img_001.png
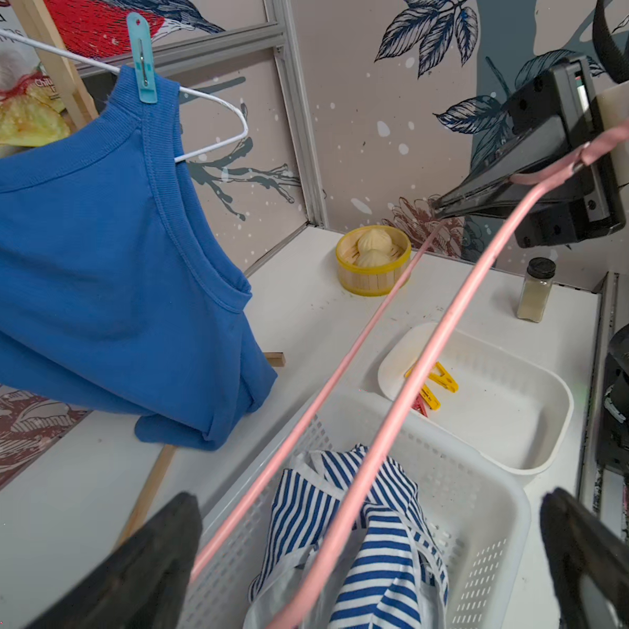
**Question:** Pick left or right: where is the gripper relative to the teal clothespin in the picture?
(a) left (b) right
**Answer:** (b) right

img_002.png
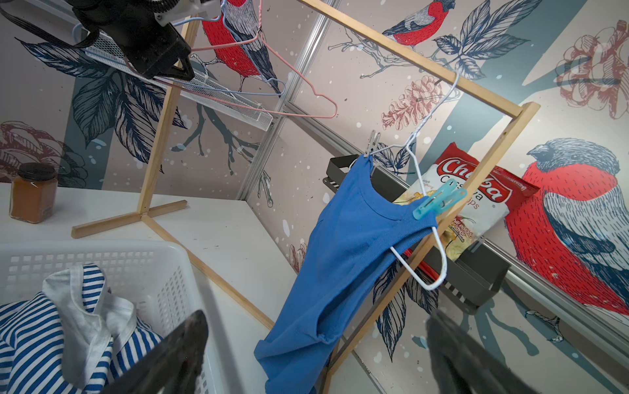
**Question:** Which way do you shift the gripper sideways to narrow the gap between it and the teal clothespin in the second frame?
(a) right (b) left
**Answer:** (a) right

